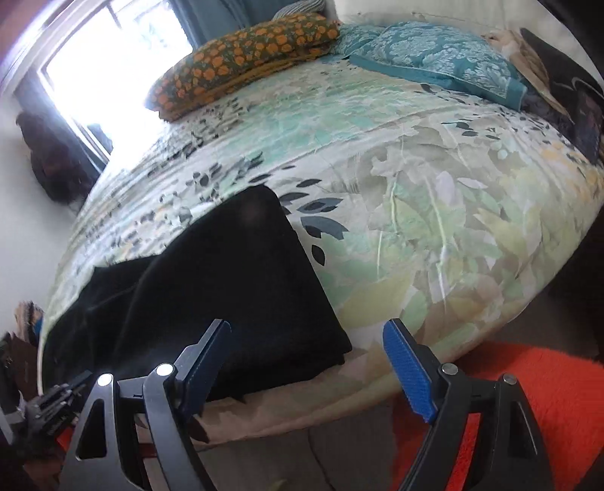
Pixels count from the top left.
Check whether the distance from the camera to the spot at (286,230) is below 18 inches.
Yep
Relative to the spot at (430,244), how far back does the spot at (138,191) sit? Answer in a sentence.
In this image, the spot at (138,191) is behind the spot at (430,244) by roughly 11.9 inches.
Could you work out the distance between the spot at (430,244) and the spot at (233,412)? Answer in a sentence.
The straight-line distance between the spot at (430,244) and the spot at (233,412) is 9.0 inches.
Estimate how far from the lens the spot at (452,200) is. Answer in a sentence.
The spot at (452,200) sits 7.9 inches from the camera.
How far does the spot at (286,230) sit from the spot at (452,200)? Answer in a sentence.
The Euclidean distance from the spot at (452,200) to the spot at (286,230) measures 6.8 inches.
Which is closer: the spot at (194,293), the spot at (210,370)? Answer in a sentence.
Checking the spot at (194,293) against the spot at (210,370), the one with less depth is the spot at (210,370).
